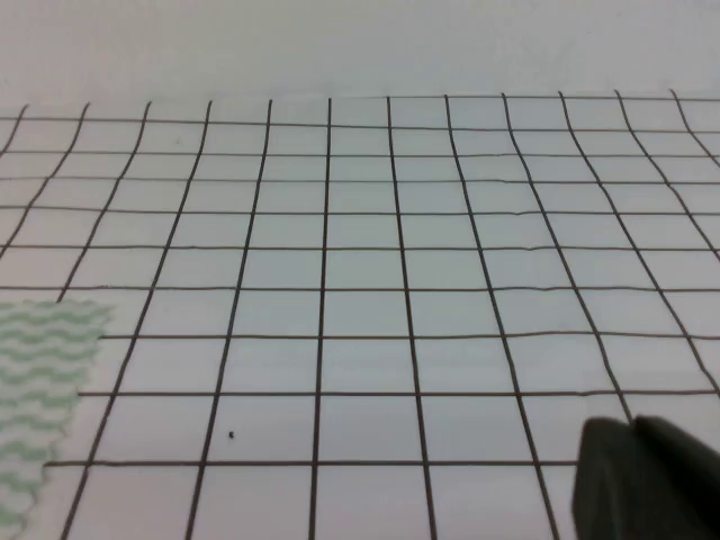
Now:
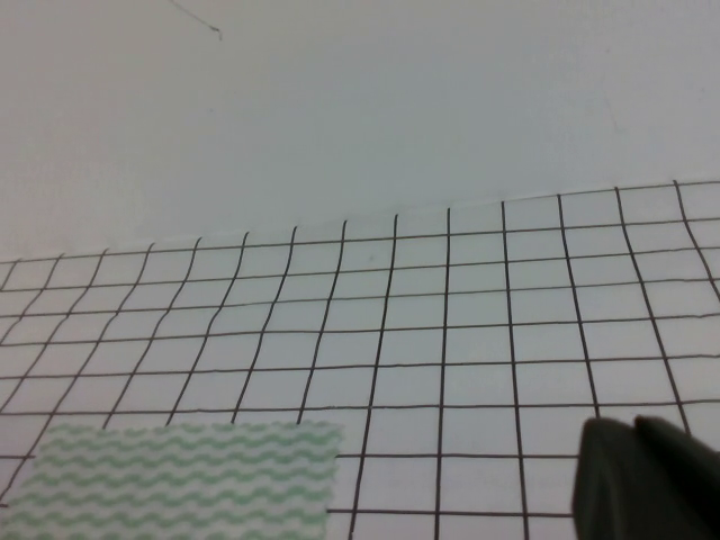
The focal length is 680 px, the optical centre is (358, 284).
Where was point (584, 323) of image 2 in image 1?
[403, 215]
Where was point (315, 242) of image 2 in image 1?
[110, 120]
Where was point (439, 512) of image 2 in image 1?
[219, 393]
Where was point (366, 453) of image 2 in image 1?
[139, 335]
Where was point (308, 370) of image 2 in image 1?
[81, 249]
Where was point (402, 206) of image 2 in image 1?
[219, 93]
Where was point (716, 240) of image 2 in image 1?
[539, 149]
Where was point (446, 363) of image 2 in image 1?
[249, 248]
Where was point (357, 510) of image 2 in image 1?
[117, 392]
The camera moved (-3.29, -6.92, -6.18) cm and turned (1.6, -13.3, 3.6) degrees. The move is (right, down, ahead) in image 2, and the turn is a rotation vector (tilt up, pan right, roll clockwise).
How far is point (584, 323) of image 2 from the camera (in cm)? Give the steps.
Match in image 1: (403, 215)
Lens distortion: small
With the camera's turn undone = (403, 215) rotated by (-1.6, 13.3, -3.6) degrees = (562, 224)
Parallax in y = 224 − 323 = -99 px
Pixels from centre = 224 − 284 = -60 px
Depth = (focal length × move down − pixels from centre × move ahead) / parallax = (680 × (-6.92) − (-60) × (-6.18)) / (-99) = (-4705.6 − 370.8) / (-99) = -5076.4 / (-99) = 51.3 cm
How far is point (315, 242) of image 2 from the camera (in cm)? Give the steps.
Match in image 1: (110, 120)
Lens distortion: small
With the camera's turn undone = (110, 120) rotated by (-1.6, 13.3, -3.6) degrees = (270, 159)
Parallax in y = 159 − 242 = -83 px
Pixels from centre = 159 − 284 = -125 px
Depth = (focal length × move down − pixels from centre × move ahead) / parallax = (680 × (-6.92) − (-125) × (-6.18)) / (-83) = (-4705.6 − 772.5) / (-83) = -5478.1 / (-83) = 66.0 cm
